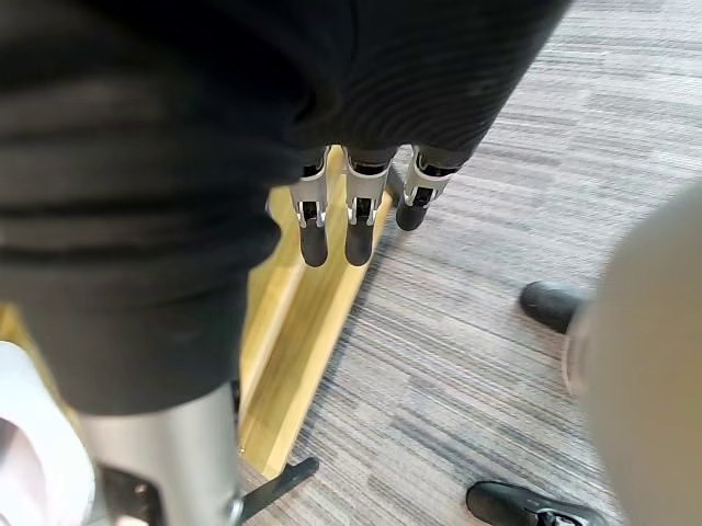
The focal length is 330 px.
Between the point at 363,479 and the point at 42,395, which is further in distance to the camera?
the point at 363,479

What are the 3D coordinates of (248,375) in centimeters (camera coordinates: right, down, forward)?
(-11.3, 12.2, 40.4)

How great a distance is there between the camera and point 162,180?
0.045 m

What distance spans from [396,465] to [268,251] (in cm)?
61.4

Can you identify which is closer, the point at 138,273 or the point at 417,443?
the point at 138,273

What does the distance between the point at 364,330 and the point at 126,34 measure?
61.1cm

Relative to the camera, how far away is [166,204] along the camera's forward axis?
0.046 metres

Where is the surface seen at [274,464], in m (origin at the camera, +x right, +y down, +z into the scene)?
(-0.112, 0.318, 0.559)

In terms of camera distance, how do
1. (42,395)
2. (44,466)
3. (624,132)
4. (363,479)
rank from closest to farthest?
(44,466)
(42,395)
(624,132)
(363,479)

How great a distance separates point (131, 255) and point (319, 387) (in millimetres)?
647

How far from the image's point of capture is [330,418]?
2.085ft

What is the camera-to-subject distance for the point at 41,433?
261 millimetres

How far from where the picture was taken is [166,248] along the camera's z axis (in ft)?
0.157

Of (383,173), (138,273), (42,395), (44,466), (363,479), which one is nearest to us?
(138,273)

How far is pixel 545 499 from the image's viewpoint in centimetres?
46.1

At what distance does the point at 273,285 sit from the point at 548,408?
1.430 feet

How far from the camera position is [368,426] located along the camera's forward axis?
0.600m

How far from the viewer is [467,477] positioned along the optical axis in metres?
0.520

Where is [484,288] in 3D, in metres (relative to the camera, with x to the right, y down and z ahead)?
(0.235, 0.022, 0.546)

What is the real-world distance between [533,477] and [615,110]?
0.560 meters

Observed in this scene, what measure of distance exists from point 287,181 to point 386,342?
0.570 meters

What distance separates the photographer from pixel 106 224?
0.044 m

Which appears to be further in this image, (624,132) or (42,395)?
(624,132)
